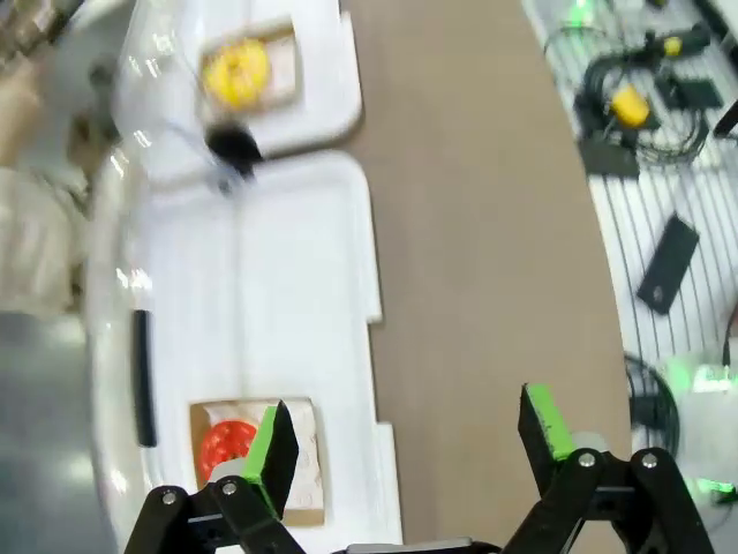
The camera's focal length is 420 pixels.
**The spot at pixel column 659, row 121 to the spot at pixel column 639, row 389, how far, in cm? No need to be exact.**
Best guess: 43 centimeters.

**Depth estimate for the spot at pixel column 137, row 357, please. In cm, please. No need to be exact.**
The spot at pixel column 137, row 357 sits about 24 centimeters away.

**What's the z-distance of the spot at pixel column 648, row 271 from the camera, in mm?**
Its depth is about 500 millimeters.

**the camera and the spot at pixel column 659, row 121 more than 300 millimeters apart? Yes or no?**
yes

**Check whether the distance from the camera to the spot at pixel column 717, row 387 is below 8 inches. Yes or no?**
no

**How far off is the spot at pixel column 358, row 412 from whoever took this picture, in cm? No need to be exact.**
40 centimeters.

